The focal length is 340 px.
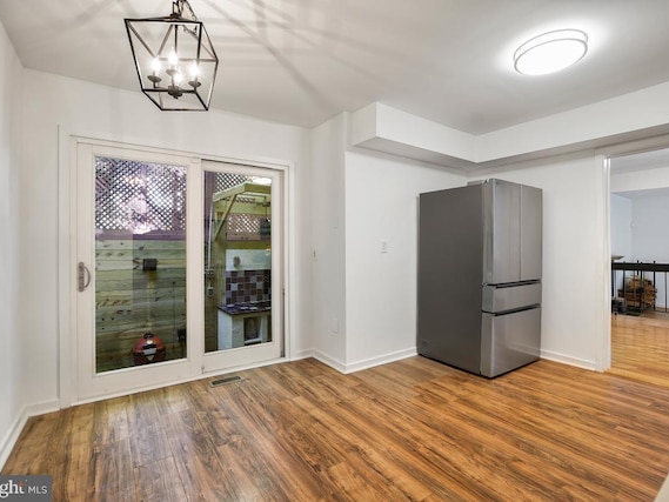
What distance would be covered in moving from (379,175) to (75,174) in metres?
2.65

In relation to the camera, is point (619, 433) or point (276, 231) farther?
point (276, 231)

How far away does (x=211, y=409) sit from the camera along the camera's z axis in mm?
2646

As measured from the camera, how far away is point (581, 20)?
1.91m

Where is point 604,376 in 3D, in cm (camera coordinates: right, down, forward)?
(256, 119, 314)

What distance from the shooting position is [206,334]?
11.1ft

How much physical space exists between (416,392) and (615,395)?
5.32ft

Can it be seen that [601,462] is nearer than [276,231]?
Yes

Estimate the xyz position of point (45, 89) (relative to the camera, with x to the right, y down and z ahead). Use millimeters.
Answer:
(-2144, -1196, 2622)

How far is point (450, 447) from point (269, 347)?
2.16m

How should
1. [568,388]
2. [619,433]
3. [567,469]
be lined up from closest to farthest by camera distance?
[567,469]
[619,433]
[568,388]

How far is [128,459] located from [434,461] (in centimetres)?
178

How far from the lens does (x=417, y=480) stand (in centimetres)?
180

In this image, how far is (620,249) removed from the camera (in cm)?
739

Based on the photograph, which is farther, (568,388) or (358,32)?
(568,388)

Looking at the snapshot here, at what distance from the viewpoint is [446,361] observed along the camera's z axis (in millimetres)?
3548

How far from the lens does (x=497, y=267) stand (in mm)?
3161

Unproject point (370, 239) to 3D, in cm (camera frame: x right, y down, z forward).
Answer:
(39, -12, 357)

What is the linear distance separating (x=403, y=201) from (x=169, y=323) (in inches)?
105

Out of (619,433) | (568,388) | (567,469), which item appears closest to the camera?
(567,469)

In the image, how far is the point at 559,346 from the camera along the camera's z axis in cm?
359

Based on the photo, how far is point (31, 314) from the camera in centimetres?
256

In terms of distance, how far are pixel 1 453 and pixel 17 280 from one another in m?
1.07
